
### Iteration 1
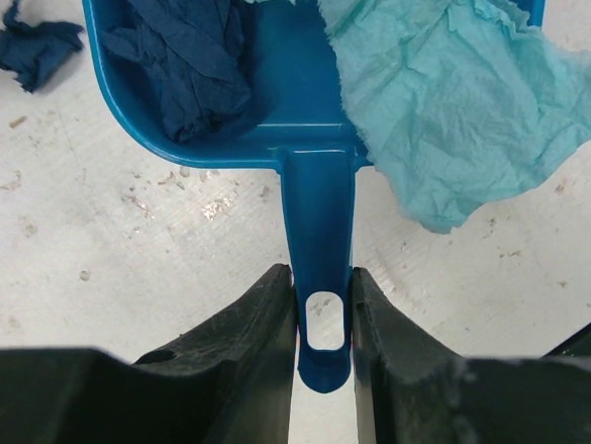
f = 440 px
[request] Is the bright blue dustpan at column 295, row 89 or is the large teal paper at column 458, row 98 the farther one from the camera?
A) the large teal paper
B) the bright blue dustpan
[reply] B
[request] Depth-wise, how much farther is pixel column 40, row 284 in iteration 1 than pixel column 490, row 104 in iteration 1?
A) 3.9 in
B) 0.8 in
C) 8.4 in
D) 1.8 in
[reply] C

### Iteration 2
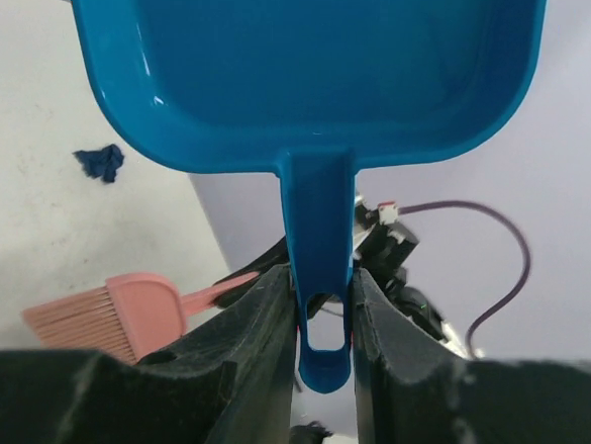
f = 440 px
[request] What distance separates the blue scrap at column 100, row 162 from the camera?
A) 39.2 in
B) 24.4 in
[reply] B
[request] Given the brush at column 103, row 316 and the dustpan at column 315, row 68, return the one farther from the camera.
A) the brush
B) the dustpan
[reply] A
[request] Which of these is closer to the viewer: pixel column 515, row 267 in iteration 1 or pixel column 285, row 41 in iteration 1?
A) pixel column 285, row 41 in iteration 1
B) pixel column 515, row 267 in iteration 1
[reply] A
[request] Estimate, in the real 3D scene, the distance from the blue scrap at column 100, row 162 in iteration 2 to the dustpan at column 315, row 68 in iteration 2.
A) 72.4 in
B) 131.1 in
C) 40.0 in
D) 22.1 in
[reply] D
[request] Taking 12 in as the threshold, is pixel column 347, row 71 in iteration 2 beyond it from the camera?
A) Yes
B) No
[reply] B
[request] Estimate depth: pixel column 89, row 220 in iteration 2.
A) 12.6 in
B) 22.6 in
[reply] B
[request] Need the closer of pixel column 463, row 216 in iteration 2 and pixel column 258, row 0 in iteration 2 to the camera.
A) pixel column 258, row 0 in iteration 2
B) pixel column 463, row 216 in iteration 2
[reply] A
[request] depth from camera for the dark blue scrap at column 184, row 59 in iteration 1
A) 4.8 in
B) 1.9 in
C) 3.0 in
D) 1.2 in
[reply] A
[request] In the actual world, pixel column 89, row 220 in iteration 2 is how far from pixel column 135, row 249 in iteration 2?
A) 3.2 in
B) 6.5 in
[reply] A
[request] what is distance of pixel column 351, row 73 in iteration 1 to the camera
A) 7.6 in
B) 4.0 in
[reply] B
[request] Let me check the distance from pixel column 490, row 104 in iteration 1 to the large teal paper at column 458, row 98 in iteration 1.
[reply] 0.3 in
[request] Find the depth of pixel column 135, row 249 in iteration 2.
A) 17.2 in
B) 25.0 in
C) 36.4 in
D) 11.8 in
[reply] B
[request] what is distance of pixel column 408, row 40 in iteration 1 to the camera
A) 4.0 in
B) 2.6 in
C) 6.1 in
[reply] A
